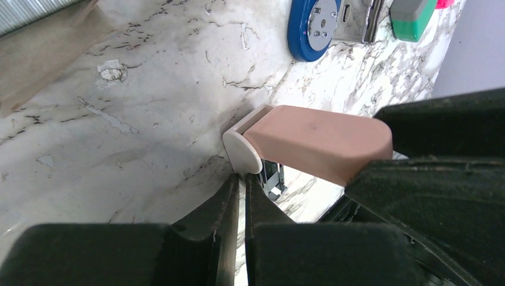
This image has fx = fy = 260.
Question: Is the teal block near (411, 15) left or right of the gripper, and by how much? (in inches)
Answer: right by 5.3 inches

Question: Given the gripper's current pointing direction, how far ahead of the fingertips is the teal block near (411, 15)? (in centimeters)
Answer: 13.0 centimeters

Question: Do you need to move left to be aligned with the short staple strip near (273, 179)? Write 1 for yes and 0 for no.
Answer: 0

